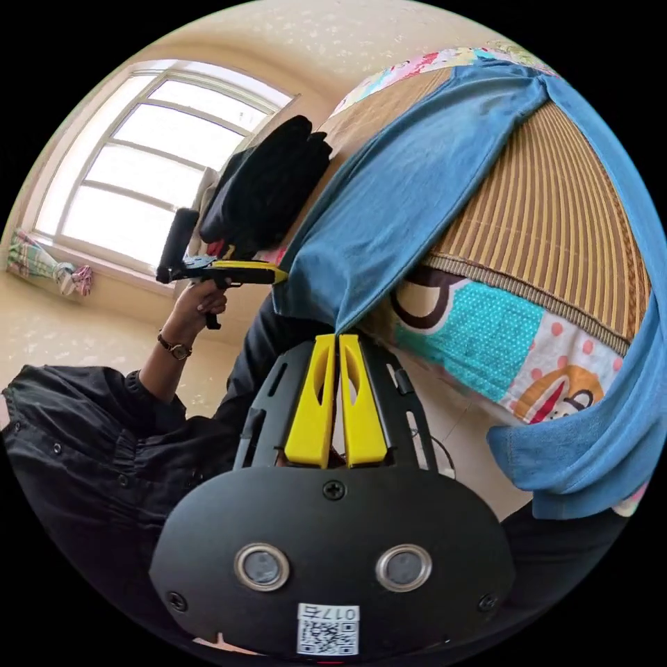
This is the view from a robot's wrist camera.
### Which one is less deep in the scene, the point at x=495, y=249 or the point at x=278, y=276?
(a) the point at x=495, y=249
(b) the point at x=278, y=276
a

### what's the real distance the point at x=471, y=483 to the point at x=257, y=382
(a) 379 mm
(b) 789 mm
b

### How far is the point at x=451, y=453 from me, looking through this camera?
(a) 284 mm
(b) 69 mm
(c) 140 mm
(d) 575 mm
d

